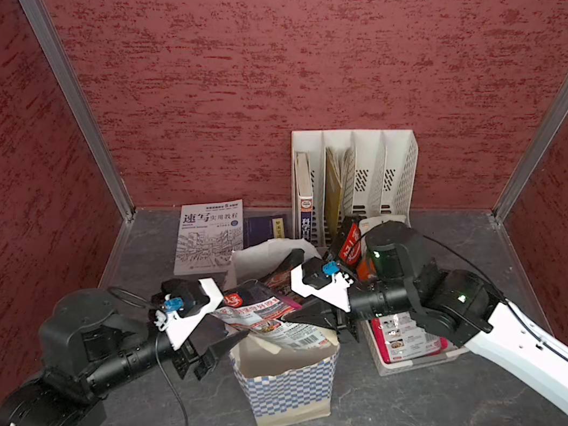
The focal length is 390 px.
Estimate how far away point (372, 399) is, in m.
0.867
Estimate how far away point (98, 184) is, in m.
1.111
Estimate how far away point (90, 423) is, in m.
0.396
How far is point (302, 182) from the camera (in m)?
0.953
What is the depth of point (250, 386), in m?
0.631
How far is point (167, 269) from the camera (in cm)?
109.3
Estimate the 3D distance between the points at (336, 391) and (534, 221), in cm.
74.9
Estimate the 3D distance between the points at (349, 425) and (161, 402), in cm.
41.3
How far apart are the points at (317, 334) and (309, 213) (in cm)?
39.9
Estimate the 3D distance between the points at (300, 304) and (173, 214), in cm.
78.8
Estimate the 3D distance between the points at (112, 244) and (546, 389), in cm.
116.2
